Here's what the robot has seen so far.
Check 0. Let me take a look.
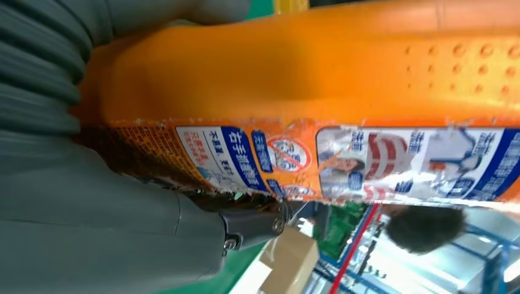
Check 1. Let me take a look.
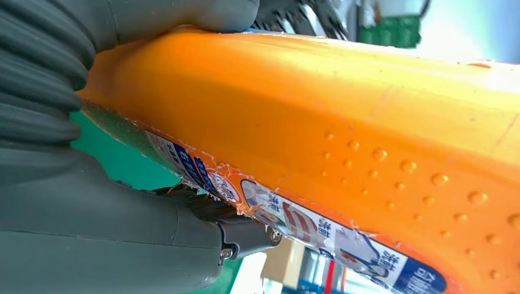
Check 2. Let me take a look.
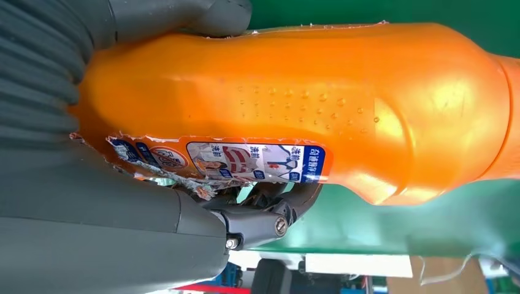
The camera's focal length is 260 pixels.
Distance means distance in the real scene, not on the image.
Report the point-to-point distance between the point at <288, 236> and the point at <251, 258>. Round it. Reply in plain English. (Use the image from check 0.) Just about 0.13 m.
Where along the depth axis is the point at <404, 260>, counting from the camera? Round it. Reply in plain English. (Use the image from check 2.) 0.61 m, roughly.
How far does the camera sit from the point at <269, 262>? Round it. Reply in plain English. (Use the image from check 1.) About 0.73 m.
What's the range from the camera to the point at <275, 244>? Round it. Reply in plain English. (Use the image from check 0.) It's about 0.75 m away.
